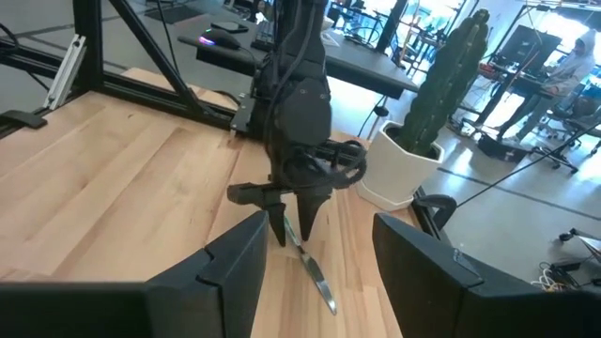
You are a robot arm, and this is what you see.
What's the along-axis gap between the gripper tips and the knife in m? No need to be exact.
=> Measured along the approach axis, the fingertips are short of the knife by 0.26 metres.
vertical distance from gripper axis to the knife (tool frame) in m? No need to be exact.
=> In the eye-in-hand camera, the up/down gap between the gripper's aim and the knife is 0.23 metres down.
